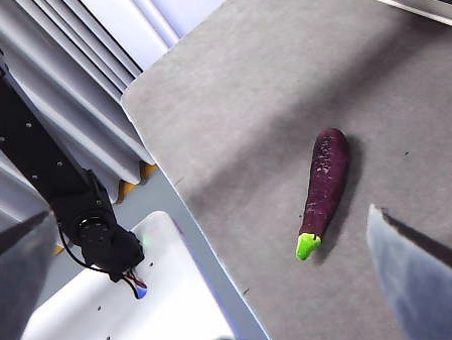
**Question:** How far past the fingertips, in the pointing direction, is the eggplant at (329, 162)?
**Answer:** Approx. 14.5 in.

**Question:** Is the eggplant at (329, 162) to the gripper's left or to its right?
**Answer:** Right.

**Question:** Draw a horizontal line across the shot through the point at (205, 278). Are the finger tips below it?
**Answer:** No.

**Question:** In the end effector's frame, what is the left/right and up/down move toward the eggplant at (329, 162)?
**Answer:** Right by 5.2 in, down by 6.0 in.

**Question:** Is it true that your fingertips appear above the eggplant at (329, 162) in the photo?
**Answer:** No.

